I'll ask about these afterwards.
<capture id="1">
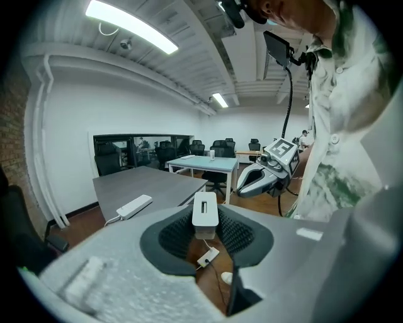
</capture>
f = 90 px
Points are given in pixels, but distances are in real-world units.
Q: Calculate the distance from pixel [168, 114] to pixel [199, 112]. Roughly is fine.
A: About 1.9 m
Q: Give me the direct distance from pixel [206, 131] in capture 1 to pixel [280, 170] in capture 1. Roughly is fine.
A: About 4.3 m
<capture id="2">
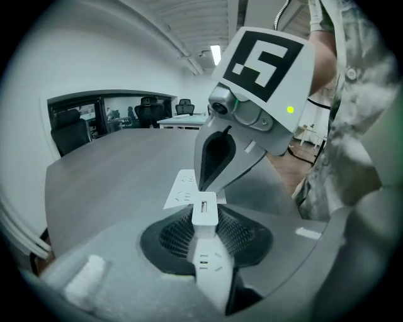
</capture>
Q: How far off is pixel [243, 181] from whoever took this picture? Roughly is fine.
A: About 0.2 m
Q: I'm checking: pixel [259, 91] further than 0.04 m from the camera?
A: Yep
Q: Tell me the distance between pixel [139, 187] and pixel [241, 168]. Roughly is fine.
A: About 0.2 m
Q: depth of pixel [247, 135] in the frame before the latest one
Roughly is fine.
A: About 3.6 m
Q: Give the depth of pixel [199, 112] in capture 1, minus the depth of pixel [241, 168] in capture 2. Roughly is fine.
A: 4.0 m
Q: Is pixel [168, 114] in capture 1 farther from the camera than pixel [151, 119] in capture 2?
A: Yep
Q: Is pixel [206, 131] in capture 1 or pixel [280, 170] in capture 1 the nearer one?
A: Pixel [280, 170] in capture 1
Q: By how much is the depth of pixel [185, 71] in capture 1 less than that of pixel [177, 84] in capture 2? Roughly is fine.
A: 0.9 m
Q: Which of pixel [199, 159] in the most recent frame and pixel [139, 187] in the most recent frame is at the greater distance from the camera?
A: Pixel [139, 187] in the most recent frame
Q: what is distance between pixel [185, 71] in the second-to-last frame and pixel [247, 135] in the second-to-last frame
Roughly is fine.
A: About 3.1 m
